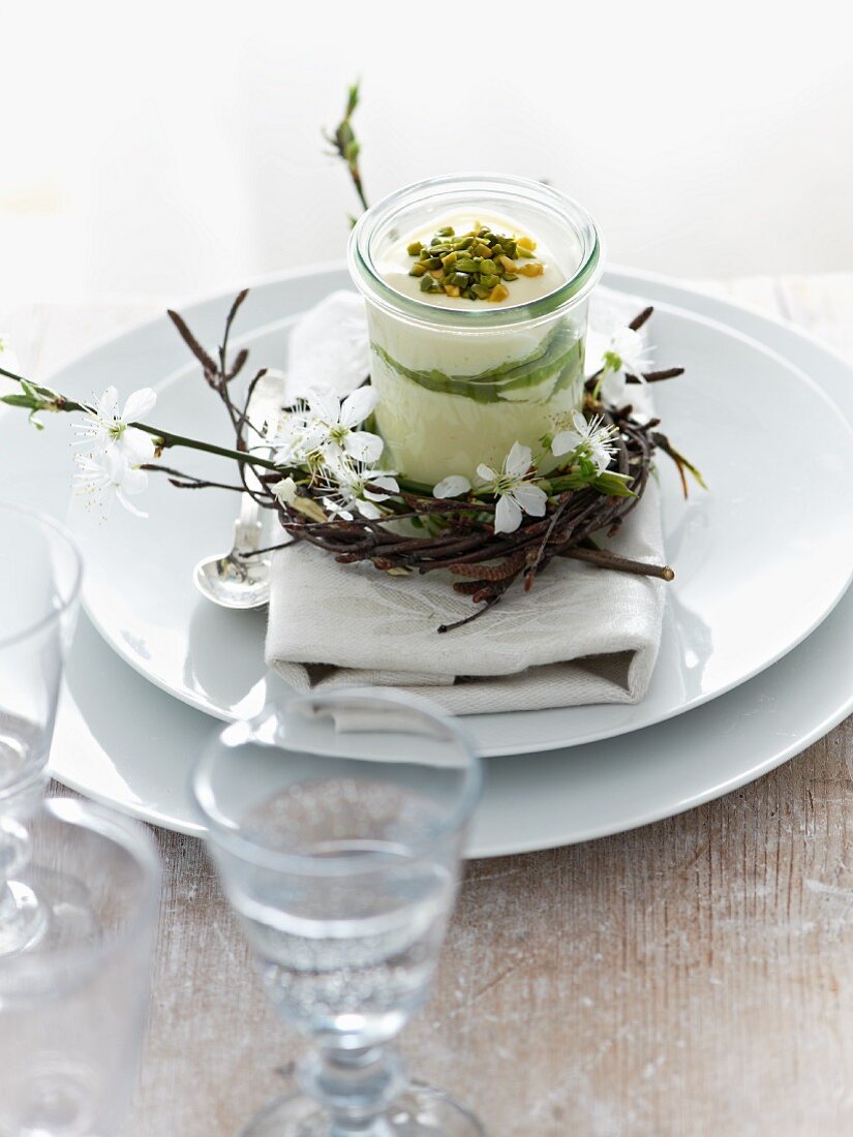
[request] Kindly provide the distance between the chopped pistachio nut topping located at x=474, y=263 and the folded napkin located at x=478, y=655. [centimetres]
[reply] 11.8
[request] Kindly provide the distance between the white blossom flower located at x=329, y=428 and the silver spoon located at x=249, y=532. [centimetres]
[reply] 5.7
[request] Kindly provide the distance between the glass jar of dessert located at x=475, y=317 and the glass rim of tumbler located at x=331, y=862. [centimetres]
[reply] 20.2
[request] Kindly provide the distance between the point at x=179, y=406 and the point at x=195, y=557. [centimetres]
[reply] 7.6
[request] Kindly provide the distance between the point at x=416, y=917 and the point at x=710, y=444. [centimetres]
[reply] 27.0
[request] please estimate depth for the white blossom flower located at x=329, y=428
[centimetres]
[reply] 63.7
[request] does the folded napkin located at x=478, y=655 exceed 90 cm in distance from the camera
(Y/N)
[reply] N.
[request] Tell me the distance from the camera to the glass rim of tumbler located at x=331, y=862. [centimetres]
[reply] 47.0
